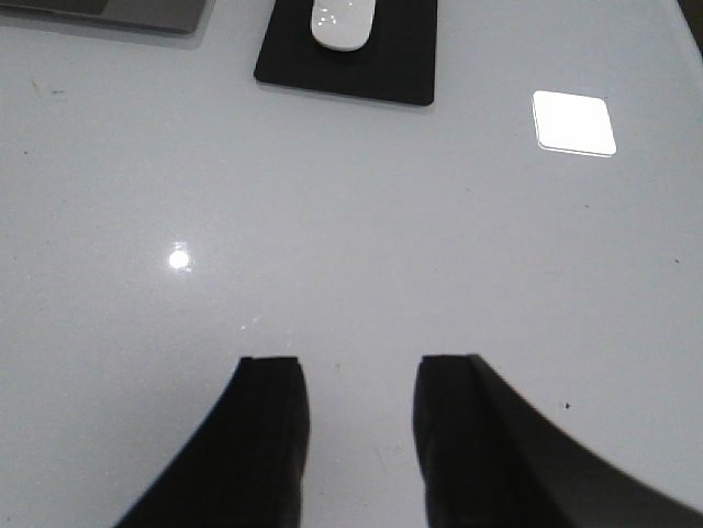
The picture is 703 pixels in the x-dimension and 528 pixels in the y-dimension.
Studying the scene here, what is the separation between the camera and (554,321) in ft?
1.26

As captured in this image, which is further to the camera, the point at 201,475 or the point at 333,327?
the point at 333,327

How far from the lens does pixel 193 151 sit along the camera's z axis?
0.44 m

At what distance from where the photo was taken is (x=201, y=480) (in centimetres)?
7.7

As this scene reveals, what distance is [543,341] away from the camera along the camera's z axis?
37.5cm

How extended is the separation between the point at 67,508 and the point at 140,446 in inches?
1.80

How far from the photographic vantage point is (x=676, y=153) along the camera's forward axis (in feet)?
1.61

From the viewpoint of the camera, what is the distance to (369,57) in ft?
1.70

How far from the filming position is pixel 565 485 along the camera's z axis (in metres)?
0.07

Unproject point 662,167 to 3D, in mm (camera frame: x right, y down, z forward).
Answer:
(276, -73, 478)

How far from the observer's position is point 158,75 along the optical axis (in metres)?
0.48

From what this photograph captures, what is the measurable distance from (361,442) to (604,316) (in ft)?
0.65

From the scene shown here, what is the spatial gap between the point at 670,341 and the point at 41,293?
43.1 centimetres

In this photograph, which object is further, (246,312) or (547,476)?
(246,312)

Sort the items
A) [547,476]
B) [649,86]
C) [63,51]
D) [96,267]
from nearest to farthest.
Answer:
[547,476]
[96,267]
[63,51]
[649,86]

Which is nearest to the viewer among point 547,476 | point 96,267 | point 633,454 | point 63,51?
point 547,476

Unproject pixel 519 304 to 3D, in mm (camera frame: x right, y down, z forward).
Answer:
(123, 38, 390)

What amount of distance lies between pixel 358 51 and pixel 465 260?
24.3 centimetres

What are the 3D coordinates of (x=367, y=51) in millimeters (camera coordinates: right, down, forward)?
(19, -193, 523)

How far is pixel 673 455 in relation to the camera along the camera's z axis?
13.42 inches

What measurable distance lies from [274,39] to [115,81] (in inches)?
5.90

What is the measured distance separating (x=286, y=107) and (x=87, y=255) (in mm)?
205

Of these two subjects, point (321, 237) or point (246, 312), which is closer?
point (246, 312)
